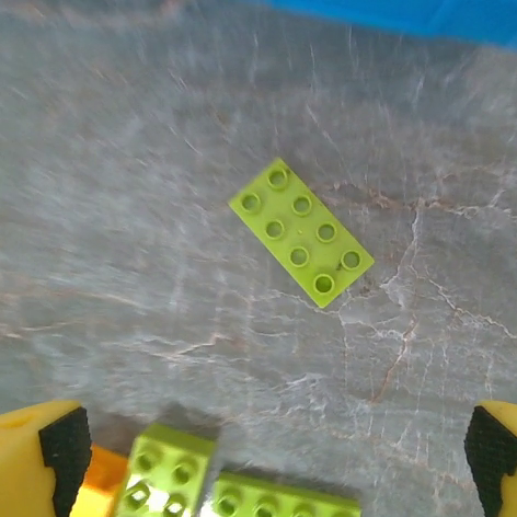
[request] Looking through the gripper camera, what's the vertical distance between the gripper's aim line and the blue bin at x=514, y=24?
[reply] 3.2 in up
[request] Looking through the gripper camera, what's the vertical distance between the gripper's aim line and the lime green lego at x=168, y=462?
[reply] 3.2 in down
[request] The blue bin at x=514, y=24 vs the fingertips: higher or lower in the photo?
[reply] higher
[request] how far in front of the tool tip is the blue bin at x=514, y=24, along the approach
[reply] roughly 4.3 in
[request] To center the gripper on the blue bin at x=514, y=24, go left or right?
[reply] right
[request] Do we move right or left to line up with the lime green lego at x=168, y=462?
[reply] left
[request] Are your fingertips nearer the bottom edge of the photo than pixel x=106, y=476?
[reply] no
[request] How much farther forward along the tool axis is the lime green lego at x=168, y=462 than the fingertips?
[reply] roughly 2.1 in
